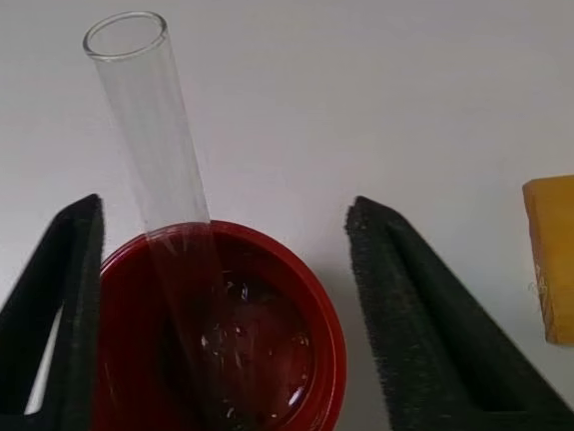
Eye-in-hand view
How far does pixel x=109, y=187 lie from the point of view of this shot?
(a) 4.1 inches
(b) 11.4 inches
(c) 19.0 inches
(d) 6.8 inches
b
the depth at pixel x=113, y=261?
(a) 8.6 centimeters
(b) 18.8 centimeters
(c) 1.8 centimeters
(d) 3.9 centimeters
b
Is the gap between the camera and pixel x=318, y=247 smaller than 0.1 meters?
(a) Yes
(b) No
b
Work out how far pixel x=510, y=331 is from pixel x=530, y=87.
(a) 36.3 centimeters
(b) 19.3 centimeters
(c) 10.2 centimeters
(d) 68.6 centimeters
c
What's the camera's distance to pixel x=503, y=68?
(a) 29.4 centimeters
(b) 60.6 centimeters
a
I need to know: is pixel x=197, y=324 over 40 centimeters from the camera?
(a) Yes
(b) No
b
